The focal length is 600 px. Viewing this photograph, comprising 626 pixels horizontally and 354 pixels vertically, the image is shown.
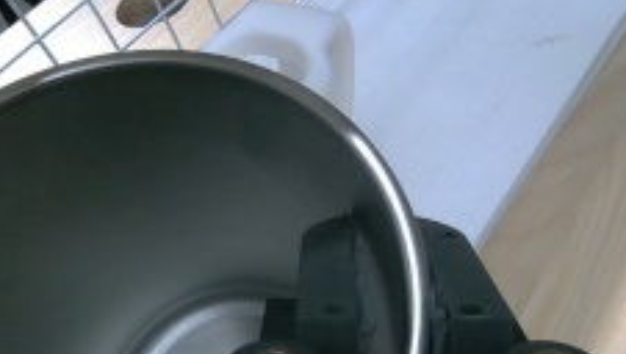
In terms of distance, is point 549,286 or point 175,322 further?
point 549,286

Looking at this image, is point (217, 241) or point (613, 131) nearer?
point (217, 241)

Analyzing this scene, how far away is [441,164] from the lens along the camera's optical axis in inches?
9.13

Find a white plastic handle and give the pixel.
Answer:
[294, 45]

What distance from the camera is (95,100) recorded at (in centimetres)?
12.9

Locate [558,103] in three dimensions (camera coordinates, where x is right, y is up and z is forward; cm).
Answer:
(9.6, 2.9, 23.8)

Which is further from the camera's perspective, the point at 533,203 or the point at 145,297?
the point at 533,203

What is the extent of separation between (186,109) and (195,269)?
0.182 feet

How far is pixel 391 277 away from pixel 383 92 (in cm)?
17.7

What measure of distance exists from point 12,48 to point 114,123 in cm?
28.3

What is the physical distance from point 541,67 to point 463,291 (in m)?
0.19

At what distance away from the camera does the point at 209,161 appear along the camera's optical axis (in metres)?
0.15

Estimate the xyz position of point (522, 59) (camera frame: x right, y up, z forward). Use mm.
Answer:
(88, 49, 257)

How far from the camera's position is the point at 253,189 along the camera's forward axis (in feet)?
0.50

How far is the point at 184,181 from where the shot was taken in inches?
6.12

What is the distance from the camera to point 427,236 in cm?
10.2

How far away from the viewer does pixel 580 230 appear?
219mm

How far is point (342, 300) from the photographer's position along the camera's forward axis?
0.08m
